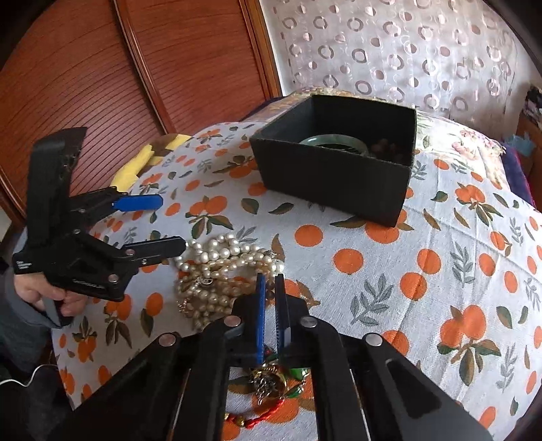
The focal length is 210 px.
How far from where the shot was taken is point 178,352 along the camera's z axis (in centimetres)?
6.1

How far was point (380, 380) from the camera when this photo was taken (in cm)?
4.6

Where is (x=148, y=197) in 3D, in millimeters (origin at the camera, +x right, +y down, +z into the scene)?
(-139, -36, 208)

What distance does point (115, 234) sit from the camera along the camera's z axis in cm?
22.7

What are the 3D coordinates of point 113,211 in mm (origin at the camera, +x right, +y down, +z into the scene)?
(-163, -18, 173)

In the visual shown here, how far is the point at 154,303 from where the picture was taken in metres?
0.147

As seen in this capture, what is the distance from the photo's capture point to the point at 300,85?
1803mm

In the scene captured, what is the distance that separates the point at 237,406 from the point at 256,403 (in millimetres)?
12

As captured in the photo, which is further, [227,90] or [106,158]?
[227,90]

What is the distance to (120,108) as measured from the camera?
55.1 centimetres

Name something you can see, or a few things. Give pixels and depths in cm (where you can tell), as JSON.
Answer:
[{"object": "green bangle", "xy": [330, 142]}, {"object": "black open box", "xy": [339, 170], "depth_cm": 13.3}]

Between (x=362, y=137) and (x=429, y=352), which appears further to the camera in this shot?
(x=362, y=137)

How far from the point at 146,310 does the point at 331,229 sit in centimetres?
16.7

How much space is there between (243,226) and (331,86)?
210.9 centimetres

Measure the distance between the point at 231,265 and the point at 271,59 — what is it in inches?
90.83

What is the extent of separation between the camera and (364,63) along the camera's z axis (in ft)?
4.142

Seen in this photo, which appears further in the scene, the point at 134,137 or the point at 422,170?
the point at 134,137

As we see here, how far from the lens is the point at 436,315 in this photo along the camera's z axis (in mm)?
93
